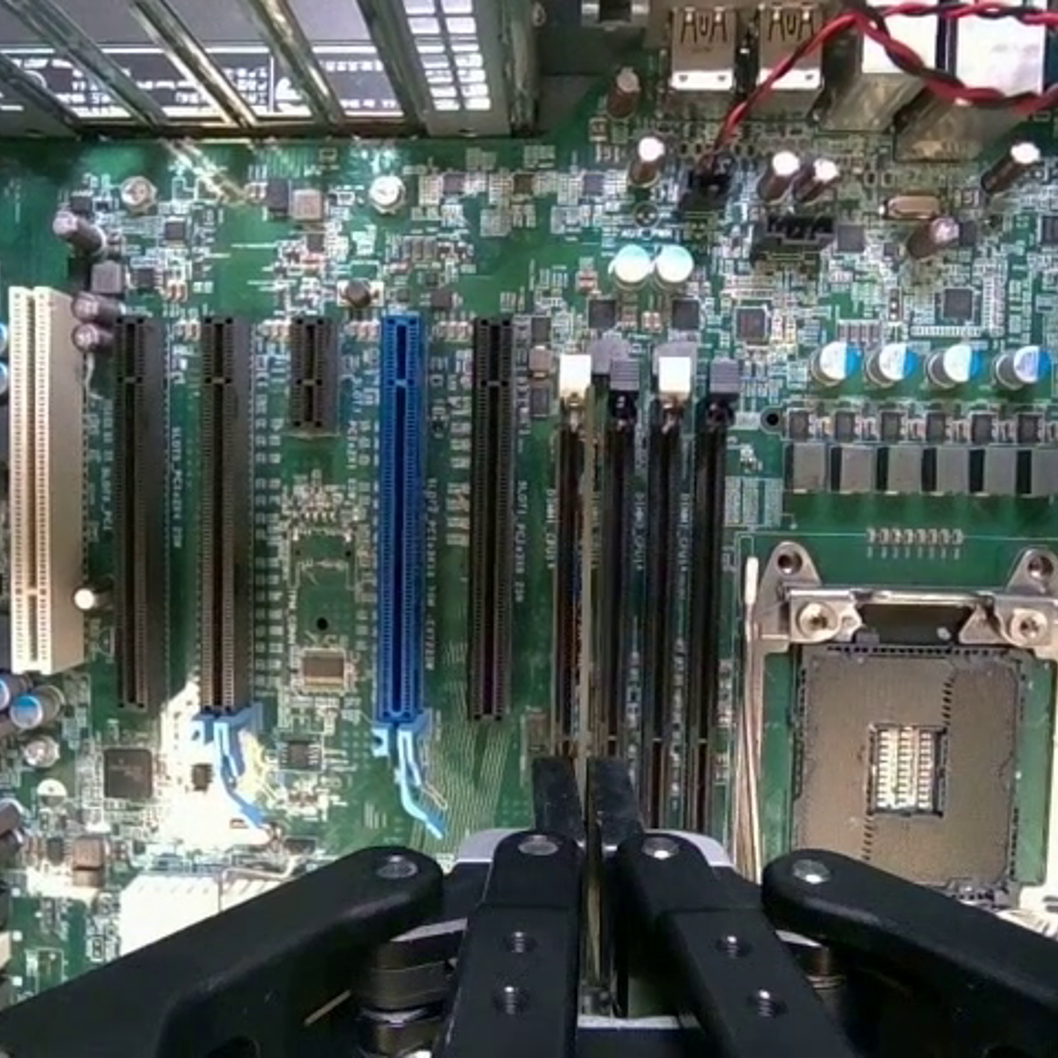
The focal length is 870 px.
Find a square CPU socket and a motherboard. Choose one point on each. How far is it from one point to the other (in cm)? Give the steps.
Square CPU socket: pixel (907, 761), depth ≈ 19.7 cm
Motherboard: pixel (325, 640), depth ≈ 20.3 cm
Gap in the image plane ≈ 13.7 cm
Depth gap = 20.3 - 19.7 = 0.6 cm
Straight-line distance = sqrt(gap in the image plane^2 + depth gap^2) = sqrt(13.7^2 + 0.6^2) = 13.7 cm
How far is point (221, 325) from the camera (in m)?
0.191
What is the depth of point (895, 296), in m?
0.193
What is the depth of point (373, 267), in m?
0.198
